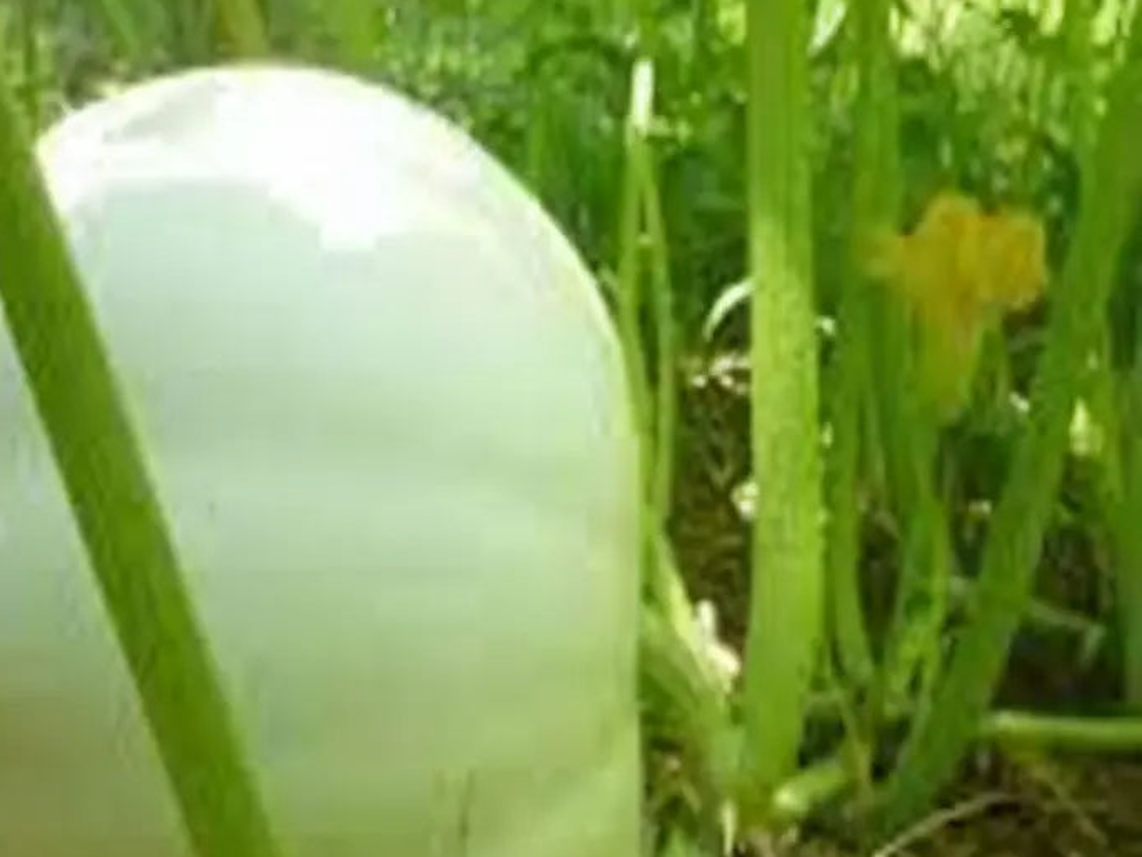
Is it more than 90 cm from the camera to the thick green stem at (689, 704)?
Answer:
Yes
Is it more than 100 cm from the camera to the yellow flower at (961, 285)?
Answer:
Yes
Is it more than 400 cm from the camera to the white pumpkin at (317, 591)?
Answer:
No
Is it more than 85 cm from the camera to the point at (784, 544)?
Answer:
Yes
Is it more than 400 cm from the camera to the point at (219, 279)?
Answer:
No
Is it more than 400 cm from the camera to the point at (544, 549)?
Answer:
No
